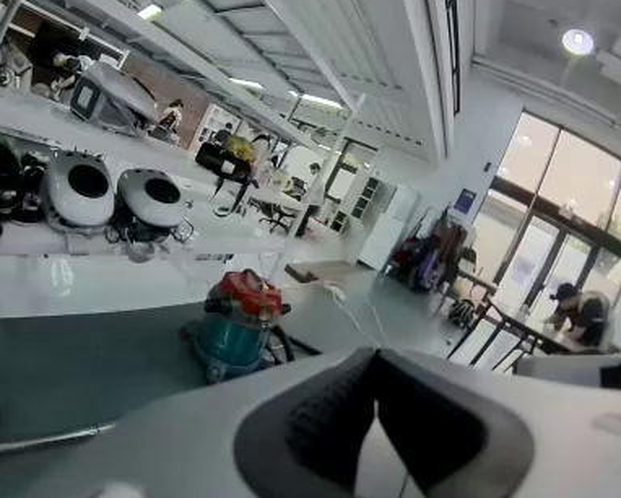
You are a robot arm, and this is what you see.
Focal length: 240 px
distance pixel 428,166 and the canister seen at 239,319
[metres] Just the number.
4.52
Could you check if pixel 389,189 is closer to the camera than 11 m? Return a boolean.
True
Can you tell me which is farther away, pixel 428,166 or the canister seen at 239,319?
pixel 428,166
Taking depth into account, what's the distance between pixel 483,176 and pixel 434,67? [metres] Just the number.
2.71
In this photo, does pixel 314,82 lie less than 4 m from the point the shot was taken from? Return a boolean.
True
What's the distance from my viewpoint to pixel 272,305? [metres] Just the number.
1.08
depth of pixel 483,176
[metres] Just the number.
3.72
